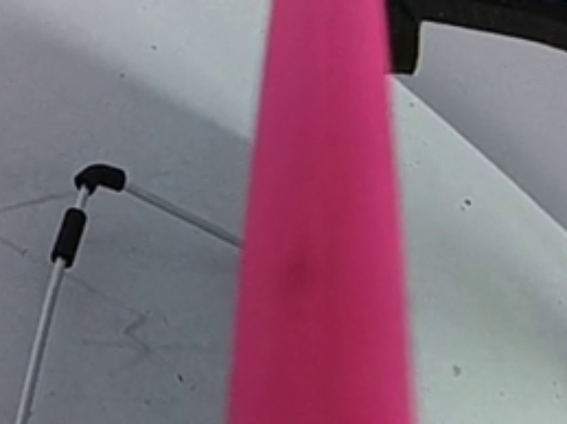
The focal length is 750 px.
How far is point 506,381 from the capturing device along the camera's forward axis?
416 mm

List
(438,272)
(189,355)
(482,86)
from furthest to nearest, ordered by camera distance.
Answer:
(482,86) → (438,272) → (189,355)

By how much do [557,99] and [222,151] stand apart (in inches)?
11.46

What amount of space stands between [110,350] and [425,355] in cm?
17.7

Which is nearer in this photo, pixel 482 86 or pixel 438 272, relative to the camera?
pixel 438 272

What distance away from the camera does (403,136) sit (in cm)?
55.1

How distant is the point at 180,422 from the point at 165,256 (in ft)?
0.30

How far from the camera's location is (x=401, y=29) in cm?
18.0

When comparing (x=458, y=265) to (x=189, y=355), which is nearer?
(x=189, y=355)

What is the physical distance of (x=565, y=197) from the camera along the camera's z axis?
58.7 centimetres

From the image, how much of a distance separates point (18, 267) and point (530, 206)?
0.40 metres

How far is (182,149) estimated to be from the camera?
0.43m

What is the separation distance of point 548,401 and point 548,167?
23.8 cm

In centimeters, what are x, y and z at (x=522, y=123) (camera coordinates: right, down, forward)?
(19.5, -7.6, 59.2)

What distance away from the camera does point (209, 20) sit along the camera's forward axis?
54.4 cm

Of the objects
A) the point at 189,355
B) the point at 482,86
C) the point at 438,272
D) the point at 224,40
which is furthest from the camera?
the point at 482,86

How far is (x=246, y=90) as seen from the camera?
1.644 feet

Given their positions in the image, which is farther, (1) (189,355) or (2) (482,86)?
(2) (482,86)

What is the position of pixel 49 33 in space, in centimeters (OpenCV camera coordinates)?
(-15.0, -11.4, 45.3)

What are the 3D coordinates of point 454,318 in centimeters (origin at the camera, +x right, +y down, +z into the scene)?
(10.2, 6.3, 43.5)

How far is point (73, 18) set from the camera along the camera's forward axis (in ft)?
1.56

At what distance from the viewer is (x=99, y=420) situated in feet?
0.96

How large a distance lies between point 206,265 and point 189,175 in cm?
6.4
